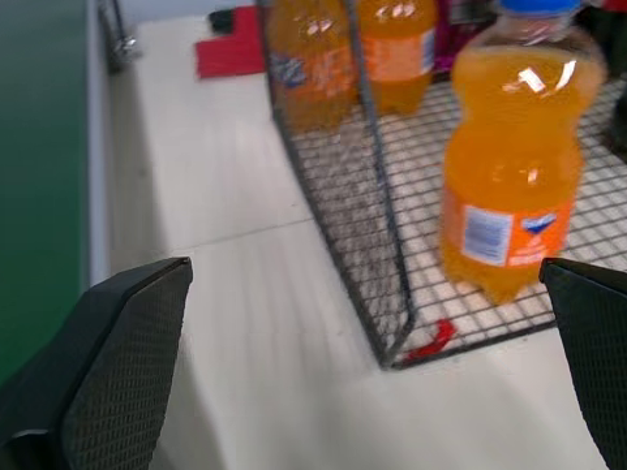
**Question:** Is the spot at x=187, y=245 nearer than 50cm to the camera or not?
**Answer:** yes

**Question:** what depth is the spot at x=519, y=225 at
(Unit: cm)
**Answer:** about 23.1cm

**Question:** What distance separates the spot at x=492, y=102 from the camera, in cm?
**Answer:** about 20.6cm

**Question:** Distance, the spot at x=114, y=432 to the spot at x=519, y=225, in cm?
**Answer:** about 20.5cm

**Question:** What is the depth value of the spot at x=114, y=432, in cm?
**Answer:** about 6.7cm

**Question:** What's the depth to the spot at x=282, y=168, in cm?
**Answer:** about 37.8cm

